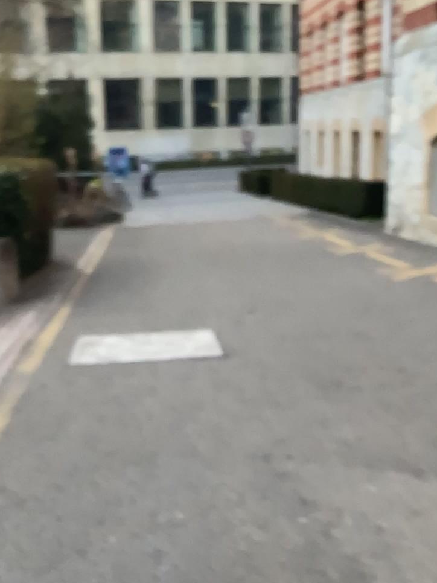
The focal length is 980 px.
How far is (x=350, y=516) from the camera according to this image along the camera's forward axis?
3.72 m

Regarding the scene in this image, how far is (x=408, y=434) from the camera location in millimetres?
4718

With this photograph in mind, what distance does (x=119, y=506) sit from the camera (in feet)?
12.9

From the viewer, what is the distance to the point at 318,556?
132 inches

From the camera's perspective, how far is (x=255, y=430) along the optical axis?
4911mm

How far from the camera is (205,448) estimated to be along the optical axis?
15.3 feet

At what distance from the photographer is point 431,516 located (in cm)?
368
